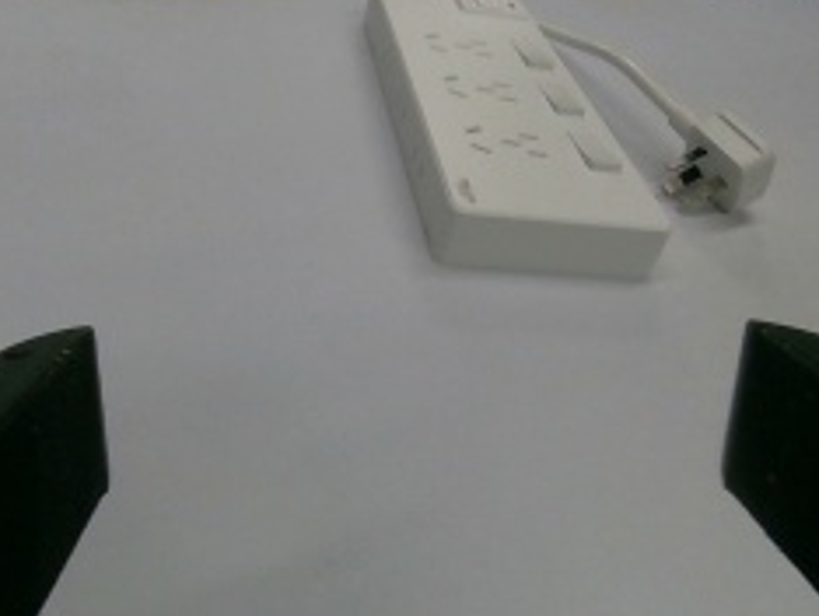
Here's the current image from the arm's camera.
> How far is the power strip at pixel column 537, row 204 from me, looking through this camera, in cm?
26.8 cm
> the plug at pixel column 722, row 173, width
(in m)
0.036 m
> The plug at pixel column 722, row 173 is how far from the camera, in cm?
32.2 cm
